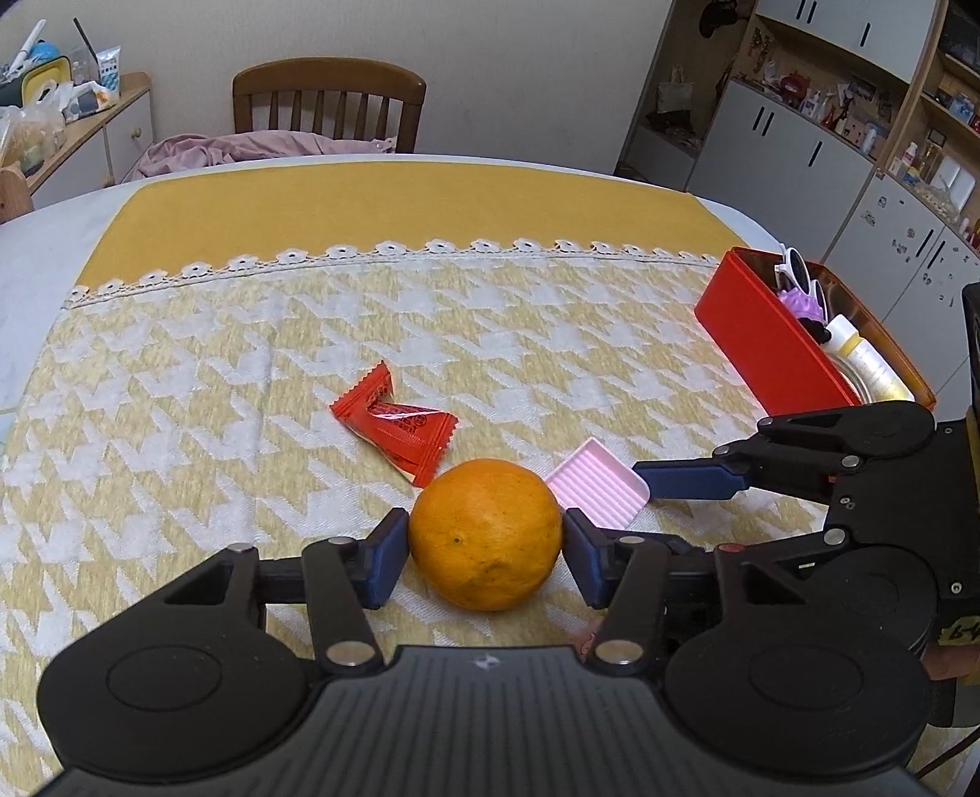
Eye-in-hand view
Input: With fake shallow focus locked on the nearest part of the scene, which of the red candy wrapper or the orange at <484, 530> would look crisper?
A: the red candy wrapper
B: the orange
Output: B
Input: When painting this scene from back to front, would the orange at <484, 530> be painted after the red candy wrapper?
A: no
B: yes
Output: B
